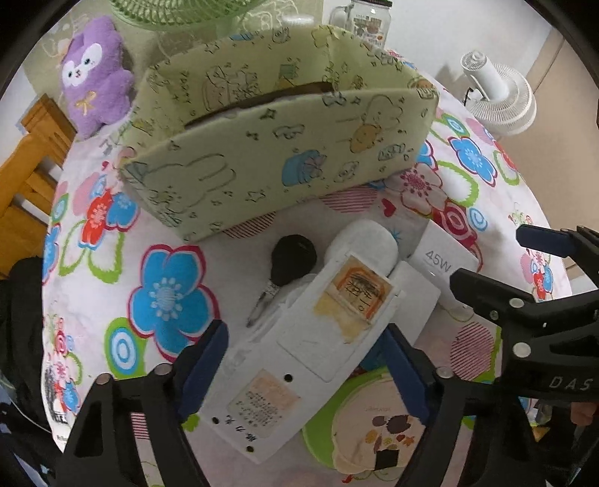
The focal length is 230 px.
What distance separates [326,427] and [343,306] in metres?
0.09

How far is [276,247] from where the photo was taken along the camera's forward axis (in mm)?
161

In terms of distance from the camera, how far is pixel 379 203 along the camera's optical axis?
184mm

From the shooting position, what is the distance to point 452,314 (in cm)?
15.5

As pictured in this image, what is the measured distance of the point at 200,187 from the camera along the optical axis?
111mm

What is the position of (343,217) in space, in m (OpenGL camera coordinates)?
(0.033, 0.035, -0.178)

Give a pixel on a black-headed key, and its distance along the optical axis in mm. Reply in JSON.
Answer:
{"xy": [288, 262], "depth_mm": 160}

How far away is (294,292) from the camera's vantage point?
14.3cm

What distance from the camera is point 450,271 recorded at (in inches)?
5.49

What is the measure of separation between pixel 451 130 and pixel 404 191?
165 millimetres

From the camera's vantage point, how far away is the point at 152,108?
0.11 metres

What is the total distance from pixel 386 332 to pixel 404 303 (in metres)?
0.04

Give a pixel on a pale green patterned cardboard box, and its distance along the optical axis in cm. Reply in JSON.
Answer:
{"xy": [277, 149], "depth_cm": 10.8}

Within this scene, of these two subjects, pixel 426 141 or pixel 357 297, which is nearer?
pixel 357 297

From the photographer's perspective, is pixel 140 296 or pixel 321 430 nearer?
pixel 321 430

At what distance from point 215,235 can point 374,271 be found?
0.397 ft

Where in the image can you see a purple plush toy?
(93, 75)

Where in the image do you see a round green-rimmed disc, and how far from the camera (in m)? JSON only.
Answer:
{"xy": [378, 423], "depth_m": 0.115}

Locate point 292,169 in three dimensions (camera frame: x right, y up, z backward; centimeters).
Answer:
(-0.5, 5.5, -12.9)

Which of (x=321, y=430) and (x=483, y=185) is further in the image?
(x=483, y=185)

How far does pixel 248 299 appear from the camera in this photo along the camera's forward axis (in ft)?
0.51
